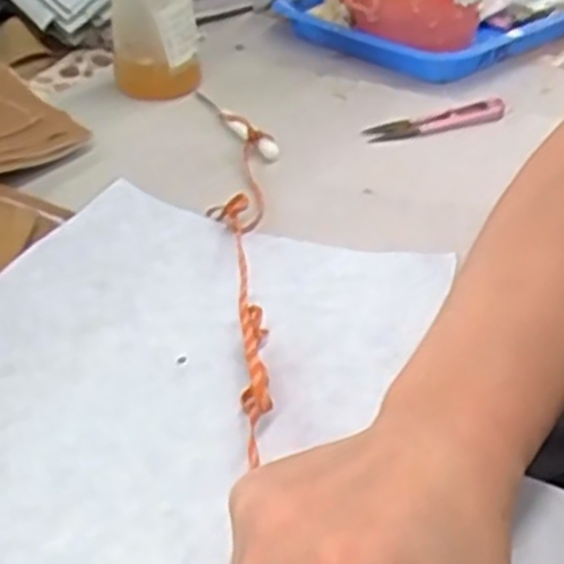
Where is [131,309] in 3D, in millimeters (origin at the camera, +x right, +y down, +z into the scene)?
(-73, 13, 404)

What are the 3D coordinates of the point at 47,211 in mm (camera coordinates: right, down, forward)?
(-133, -40, 472)

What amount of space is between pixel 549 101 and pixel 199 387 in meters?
0.377

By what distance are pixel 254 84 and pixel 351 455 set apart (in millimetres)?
450

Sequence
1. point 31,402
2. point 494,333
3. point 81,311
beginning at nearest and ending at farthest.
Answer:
point 494,333, point 31,402, point 81,311

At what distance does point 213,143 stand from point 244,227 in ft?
0.351

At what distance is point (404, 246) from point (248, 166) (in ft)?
0.428

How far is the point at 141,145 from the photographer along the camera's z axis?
559 mm

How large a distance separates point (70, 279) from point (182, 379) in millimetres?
86

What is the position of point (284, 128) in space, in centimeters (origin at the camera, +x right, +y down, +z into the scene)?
(0.1, -10.7, 57.6)

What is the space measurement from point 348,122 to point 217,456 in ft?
1.047

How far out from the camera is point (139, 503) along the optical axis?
1.030 ft

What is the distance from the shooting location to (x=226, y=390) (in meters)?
0.363

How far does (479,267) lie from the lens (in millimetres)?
318

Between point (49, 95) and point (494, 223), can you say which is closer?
point (494, 223)

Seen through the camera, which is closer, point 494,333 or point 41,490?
point 494,333

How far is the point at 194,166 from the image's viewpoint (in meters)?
0.536

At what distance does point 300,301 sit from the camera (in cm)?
41.0

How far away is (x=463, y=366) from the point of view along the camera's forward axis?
0.922 ft

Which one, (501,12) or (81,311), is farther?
(501,12)

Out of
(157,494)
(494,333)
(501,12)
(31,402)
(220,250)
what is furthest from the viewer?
(501,12)

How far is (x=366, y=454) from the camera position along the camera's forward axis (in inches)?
10.14

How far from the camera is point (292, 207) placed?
0.491 metres
